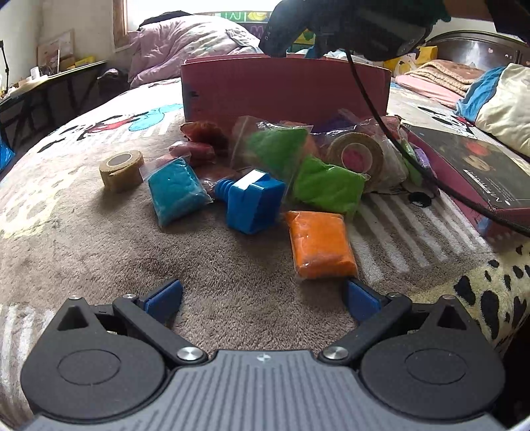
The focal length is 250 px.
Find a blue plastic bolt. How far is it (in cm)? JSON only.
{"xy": [251, 200], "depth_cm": 15.9}
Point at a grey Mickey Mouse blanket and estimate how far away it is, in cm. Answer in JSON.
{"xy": [99, 249], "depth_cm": 15.4}
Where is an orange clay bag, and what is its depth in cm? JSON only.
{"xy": [319, 245], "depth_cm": 14.4}
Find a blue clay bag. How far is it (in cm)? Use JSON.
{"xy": [175, 190], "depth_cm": 17.8}
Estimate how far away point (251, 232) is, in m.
0.163
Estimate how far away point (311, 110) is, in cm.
26.9
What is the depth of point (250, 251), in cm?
15.9
